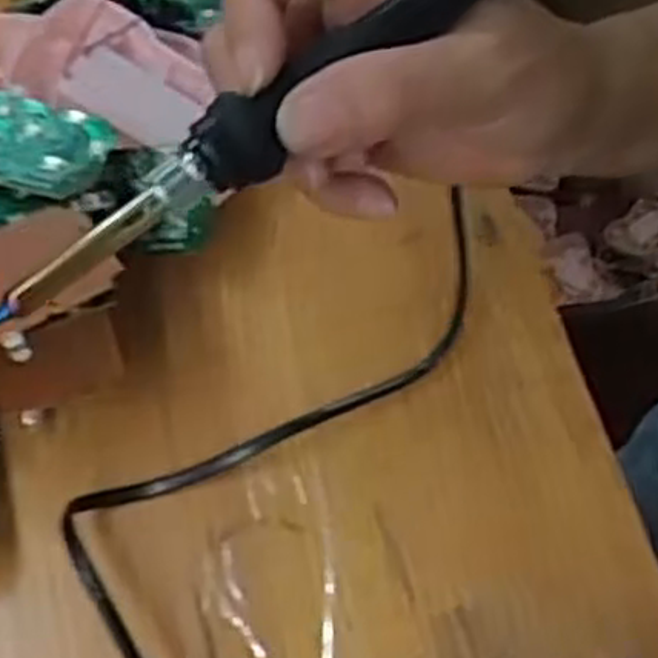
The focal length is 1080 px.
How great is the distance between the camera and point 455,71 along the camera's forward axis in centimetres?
25.7

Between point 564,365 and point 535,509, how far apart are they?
5.1 cm

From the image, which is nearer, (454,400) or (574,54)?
(574,54)

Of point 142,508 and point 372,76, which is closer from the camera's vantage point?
point 372,76

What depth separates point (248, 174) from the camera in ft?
0.857

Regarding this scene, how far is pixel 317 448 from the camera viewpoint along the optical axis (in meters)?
0.366

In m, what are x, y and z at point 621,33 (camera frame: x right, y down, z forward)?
(0.087, -0.088, 0.315)

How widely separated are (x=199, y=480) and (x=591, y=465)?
0.131m

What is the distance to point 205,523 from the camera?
0.356m

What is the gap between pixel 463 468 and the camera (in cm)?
36.4

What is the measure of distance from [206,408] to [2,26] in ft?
0.526

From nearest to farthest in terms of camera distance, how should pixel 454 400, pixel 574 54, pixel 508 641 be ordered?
pixel 574 54, pixel 508 641, pixel 454 400

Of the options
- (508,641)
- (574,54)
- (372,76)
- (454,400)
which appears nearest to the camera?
(372,76)

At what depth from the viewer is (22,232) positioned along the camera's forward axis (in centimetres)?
33.1

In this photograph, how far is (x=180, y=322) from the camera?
379mm

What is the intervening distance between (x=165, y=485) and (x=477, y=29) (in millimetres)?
181

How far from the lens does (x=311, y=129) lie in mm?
250

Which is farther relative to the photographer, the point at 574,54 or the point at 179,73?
the point at 179,73

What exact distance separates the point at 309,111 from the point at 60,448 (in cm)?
16.4

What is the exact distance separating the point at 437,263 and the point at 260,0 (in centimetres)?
16.3

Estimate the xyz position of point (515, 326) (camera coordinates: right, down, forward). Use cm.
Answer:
(6.6, -0.1, 38.0)

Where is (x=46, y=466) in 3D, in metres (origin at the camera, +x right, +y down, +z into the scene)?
(-0.092, 0.045, 0.358)

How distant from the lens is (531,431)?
0.368 m
